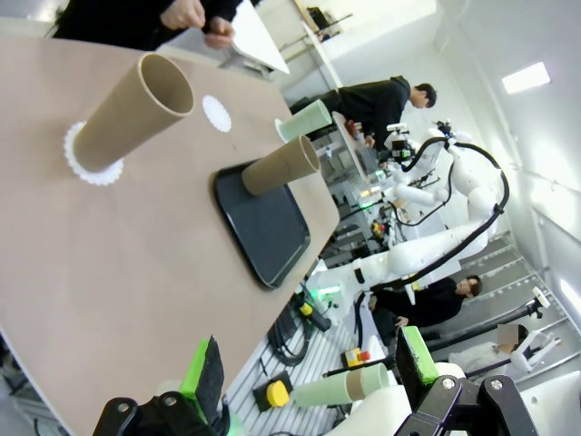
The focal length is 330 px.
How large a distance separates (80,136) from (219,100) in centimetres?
47.8

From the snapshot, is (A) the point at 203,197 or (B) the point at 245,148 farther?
(B) the point at 245,148

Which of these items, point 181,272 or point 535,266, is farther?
point 535,266

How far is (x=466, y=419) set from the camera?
0.084 m

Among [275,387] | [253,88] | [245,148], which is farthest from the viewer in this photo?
[253,88]

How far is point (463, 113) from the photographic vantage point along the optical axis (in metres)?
4.782

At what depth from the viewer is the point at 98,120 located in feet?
1.044

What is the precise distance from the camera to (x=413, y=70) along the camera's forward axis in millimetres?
4927

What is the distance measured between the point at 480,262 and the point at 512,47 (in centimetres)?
338.1

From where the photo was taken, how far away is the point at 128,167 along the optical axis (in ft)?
1.435

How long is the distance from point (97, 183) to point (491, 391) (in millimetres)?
444

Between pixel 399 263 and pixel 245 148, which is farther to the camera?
pixel 399 263

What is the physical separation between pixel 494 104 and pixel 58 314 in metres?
4.681

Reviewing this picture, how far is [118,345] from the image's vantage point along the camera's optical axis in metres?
0.326

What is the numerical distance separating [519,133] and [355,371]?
3.960m

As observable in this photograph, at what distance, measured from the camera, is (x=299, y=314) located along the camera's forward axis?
1015mm

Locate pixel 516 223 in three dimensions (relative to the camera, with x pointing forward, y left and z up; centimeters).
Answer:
(440.0, -361.0, 0.1)

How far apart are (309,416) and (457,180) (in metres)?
0.956

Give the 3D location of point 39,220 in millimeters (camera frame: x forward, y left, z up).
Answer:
(288, 272, 4)

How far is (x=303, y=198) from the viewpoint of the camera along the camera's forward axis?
1.025m

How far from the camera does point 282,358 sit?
842 mm

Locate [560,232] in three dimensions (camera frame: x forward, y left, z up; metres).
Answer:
(3.027, -3.257, -0.108)

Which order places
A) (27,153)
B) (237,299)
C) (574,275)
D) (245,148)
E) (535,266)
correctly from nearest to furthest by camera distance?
1. (27,153)
2. (237,299)
3. (245,148)
4. (574,275)
5. (535,266)
